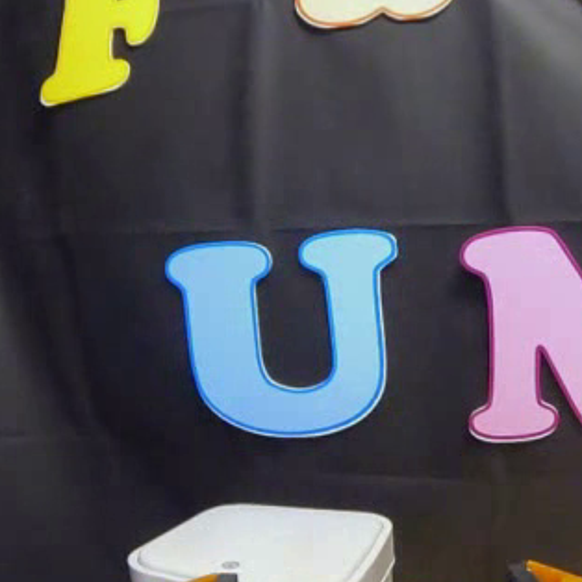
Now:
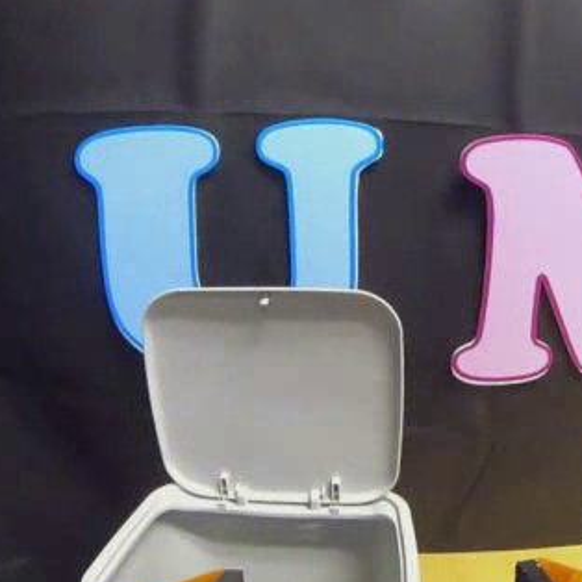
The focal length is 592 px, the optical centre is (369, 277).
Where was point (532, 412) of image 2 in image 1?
[546, 465]
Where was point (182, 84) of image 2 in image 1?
[240, 208]
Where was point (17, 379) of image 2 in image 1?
[127, 437]
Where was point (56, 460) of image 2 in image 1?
[157, 504]
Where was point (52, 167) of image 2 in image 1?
[149, 276]
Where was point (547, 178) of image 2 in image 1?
[537, 263]
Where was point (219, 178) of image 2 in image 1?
[273, 282]
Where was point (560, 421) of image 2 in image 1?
[573, 473]
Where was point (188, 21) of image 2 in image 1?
[240, 156]
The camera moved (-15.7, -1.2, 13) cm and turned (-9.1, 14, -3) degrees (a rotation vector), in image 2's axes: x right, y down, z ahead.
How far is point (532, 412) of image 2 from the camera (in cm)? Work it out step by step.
In image 1: (546, 465)
Lens distortion: too large to triangulate
Depth ~ 69.4 cm
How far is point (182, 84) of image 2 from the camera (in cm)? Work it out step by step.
In image 1: (240, 208)
Lens distortion: too large to triangulate
Depth ~ 58.3 cm
